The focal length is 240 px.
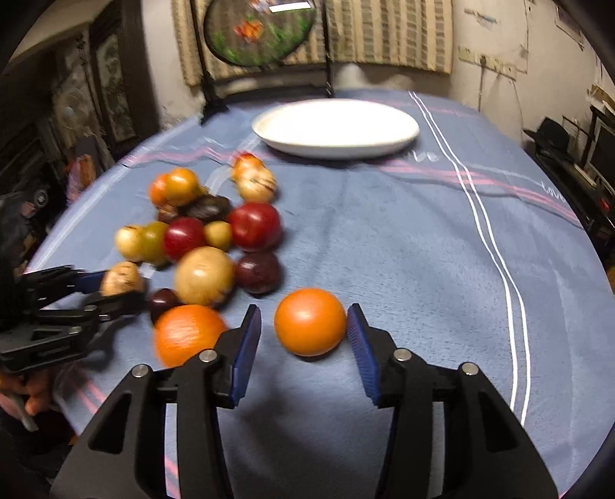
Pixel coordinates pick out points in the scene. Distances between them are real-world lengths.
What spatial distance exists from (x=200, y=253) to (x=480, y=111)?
134.4 centimetres

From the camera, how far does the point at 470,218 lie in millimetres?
185

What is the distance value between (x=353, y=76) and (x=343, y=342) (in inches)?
48.48

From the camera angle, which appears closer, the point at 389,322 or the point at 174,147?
the point at 389,322

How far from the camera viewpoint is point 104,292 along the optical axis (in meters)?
0.145

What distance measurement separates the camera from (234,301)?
0.157 m

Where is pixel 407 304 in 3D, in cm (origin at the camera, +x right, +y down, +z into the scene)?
(6.6, 3.4, 13.8)

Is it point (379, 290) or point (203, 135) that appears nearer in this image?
point (379, 290)

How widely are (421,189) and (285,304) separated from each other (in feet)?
0.626

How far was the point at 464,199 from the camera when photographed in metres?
0.204

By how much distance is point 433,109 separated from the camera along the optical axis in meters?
0.417

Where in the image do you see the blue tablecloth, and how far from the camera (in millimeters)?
[423, 269], 154 millimeters

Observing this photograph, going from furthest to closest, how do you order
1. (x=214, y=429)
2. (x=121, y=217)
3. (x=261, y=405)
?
(x=121, y=217) → (x=261, y=405) → (x=214, y=429)

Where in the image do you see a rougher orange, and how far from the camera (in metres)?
(188, 334), 0.101 metres

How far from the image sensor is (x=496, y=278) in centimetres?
13.5

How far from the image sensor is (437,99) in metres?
0.491

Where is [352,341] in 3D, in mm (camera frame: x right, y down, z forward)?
(23, 44, 106)

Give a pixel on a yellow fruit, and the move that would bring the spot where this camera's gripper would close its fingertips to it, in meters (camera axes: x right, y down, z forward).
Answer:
(204, 275), offset (-0.064, -0.021, 0.009)

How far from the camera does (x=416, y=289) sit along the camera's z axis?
0.144 meters

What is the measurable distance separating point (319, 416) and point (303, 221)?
15.4cm

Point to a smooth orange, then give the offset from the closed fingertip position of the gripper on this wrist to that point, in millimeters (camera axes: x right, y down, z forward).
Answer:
[309, 321], offset (1, -3, -20)
